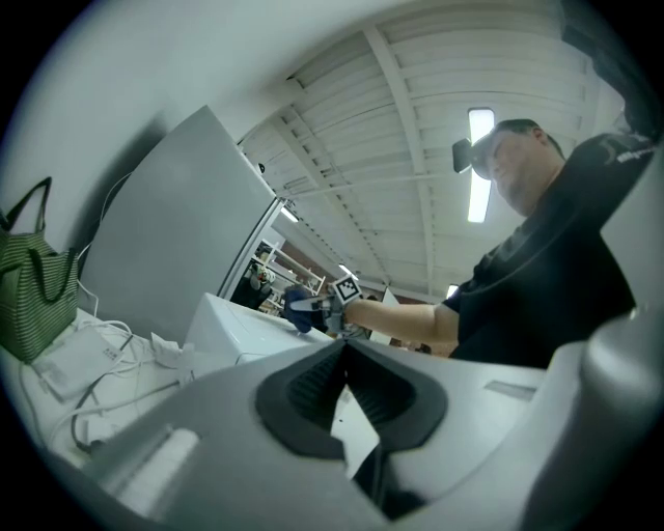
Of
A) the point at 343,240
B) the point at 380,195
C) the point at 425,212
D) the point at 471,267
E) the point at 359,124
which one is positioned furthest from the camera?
the point at 343,240

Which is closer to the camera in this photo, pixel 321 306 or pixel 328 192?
pixel 321 306

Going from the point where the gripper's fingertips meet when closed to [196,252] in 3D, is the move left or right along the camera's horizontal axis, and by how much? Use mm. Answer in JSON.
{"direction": "left", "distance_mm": 506}

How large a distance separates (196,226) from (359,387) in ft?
2.101

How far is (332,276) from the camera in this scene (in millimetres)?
4743

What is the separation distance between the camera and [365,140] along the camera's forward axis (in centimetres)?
151.5

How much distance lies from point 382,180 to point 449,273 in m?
2.949

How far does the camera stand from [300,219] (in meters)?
3.825

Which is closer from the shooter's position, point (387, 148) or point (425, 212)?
point (387, 148)

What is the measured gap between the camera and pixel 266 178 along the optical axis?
112.86 inches

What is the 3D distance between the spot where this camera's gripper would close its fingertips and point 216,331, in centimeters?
25.2

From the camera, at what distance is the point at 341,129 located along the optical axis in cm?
147.9

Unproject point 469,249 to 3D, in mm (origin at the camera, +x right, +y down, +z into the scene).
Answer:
(2343, -255, 2308)

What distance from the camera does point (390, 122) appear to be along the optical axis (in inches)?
48.02

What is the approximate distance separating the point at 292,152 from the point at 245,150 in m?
1.247

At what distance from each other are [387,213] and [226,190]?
8.010 ft

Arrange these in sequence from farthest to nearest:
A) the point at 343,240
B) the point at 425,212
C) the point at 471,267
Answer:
the point at 343,240 > the point at 471,267 > the point at 425,212

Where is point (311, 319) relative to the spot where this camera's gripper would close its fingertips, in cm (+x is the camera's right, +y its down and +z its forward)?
(-8.0, 10.6, 31.6)

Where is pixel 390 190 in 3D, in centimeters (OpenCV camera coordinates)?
(75.1, -104.1, 204.4)

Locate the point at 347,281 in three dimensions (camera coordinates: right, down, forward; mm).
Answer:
(26, 48, 417)

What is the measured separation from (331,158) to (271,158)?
1153mm

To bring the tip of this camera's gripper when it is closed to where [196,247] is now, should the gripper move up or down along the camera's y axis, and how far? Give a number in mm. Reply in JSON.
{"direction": "up", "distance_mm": 111}

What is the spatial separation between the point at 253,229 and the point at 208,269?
25.1 cm

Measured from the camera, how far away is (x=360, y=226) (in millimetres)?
3208

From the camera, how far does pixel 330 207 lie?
2.686m

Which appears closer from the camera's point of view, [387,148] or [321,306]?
[321,306]

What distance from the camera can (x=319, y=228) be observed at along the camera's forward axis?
393.1 cm
